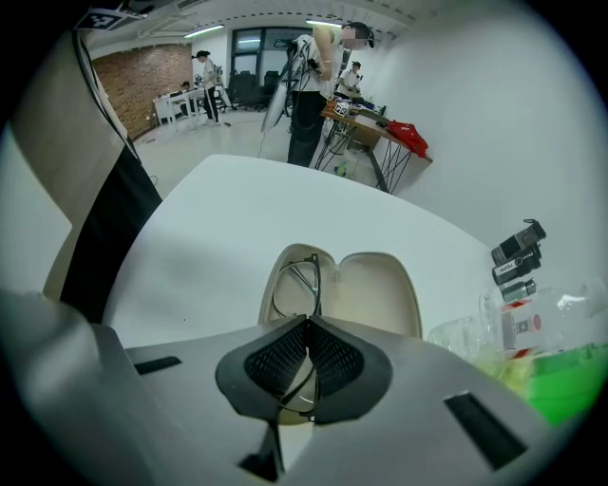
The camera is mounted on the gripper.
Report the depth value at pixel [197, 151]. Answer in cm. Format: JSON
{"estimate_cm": 148.5}
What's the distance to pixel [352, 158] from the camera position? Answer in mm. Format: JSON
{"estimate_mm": 2043}
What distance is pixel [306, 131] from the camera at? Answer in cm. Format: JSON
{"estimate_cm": 96.3}
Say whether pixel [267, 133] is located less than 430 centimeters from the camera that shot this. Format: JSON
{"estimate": true}
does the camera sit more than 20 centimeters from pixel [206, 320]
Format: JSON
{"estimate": false}
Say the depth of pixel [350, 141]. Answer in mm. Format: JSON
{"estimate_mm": 2147}
